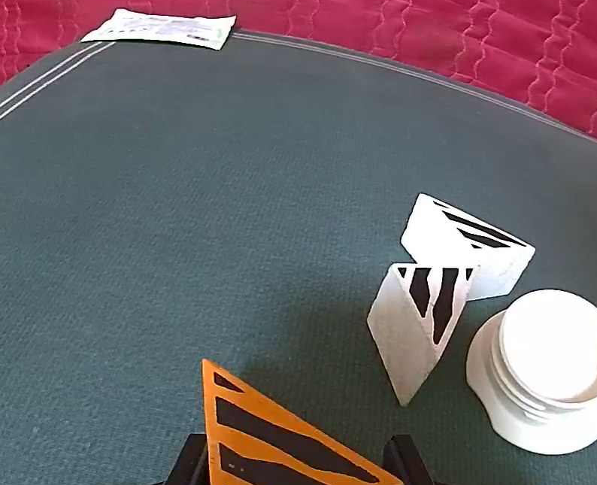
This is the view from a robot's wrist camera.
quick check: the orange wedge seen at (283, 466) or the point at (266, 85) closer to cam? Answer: The orange wedge seen at (283, 466)
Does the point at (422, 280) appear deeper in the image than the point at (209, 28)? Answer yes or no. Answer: No
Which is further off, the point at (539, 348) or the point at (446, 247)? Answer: The point at (446, 247)
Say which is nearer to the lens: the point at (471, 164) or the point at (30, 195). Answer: The point at (30, 195)
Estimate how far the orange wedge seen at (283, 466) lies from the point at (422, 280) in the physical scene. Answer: Approximately 87 mm
